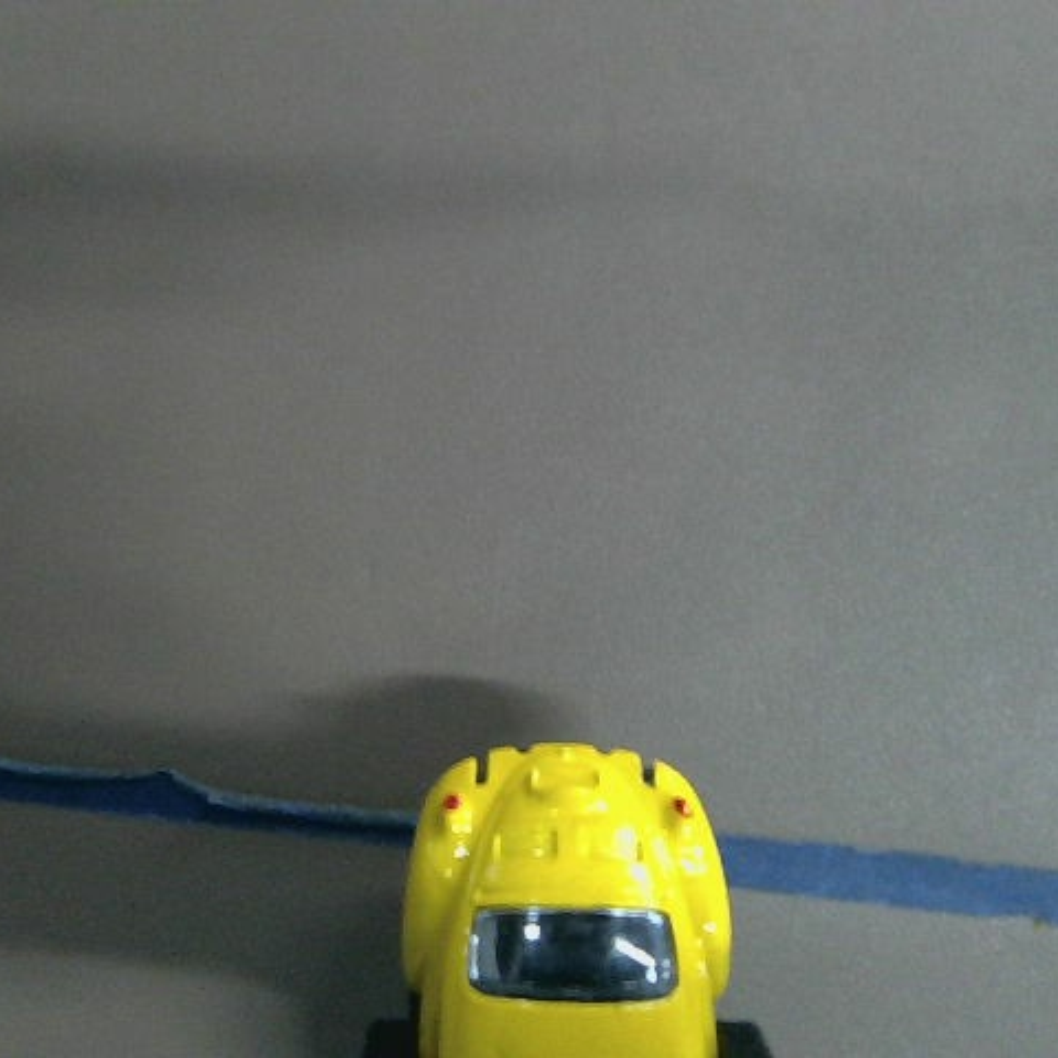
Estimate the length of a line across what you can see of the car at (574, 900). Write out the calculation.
Real size ≈ 4.4 cm
Edge pixels: (406, 900), (728, 900)
Size in pixels = 728 - 406 = 322 px
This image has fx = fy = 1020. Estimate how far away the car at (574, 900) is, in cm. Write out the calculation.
Depth = focal length · real size / size in pixels = 1020 · 4.4 / 322 = 13.9 cm
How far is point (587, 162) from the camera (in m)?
0.179
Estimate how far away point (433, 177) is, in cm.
18.1
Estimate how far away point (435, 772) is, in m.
0.181
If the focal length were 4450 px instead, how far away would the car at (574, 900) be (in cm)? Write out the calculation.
Depth = focal length · real size / size in pixels = 4450 · 4.4 / 322 = 60.8 cm
